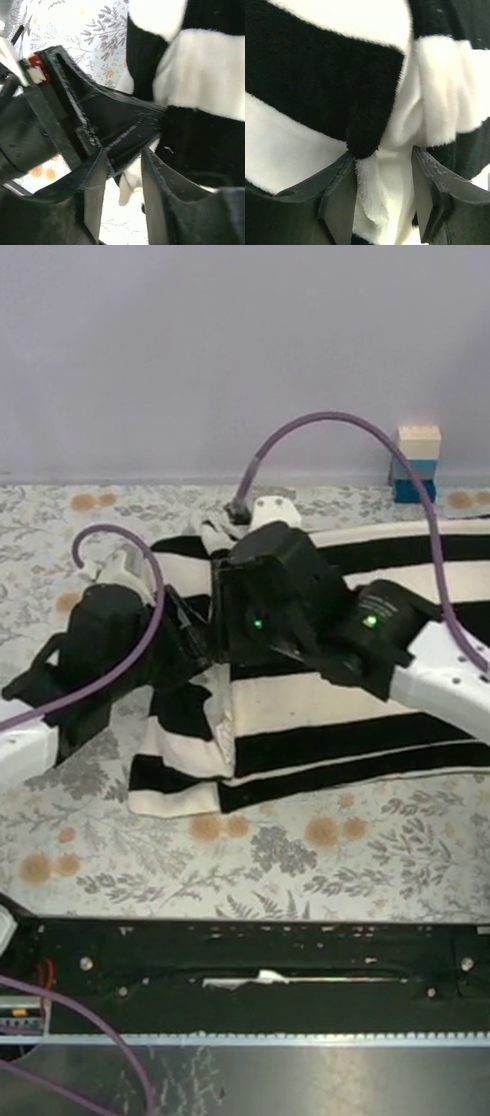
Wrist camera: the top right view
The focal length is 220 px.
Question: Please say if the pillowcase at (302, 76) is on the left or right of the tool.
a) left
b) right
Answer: a)

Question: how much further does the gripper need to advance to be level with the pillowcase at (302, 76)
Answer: 0.013m.

